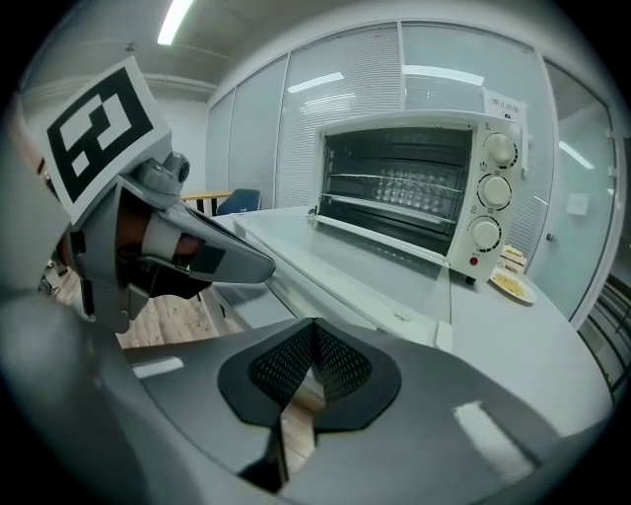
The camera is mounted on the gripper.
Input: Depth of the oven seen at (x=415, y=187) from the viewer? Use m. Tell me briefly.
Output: Roughly 0.39 m from the viewpoint.
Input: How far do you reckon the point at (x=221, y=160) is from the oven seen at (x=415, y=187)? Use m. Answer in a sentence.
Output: I get 2.62 m.
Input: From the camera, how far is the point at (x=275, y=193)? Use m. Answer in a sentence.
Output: The camera is 1.42 m from the point at (x=275, y=193).
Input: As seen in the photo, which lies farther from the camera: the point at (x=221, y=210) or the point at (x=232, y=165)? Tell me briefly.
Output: The point at (x=232, y=165).
